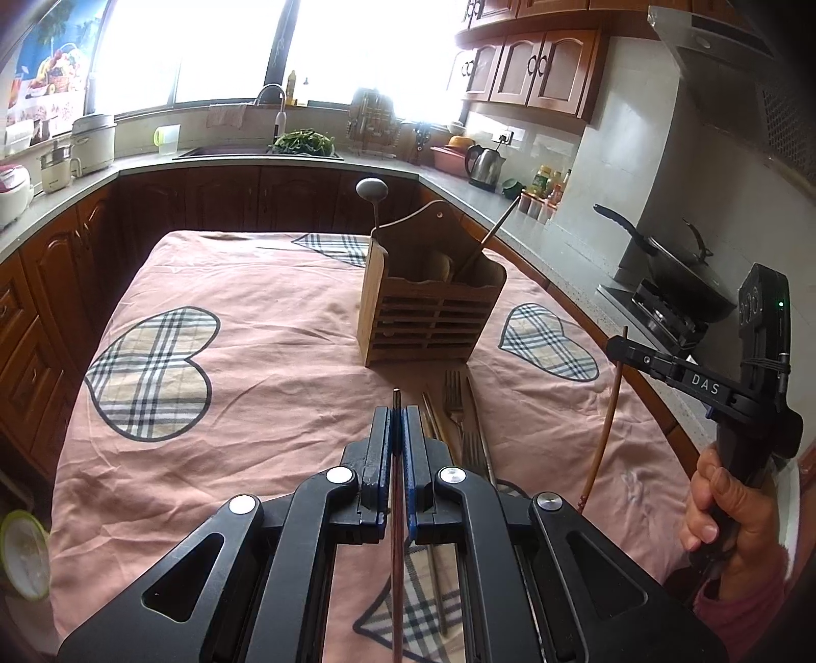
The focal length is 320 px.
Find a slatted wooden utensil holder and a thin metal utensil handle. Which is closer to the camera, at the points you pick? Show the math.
Slatted wooden utensil holder: at (414, 316), depth ≈ 33.6 cm
Thin metal utensil handle: at (472, 258), depth ≈ 37.1 cm
Depths: 33.6 < 37.1
Answer: slatted wooden utensil holder
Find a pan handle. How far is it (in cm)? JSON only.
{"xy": [602, 210], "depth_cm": 57.9}
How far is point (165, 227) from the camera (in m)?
1.090
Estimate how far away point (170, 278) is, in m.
0.403
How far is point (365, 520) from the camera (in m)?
0.064
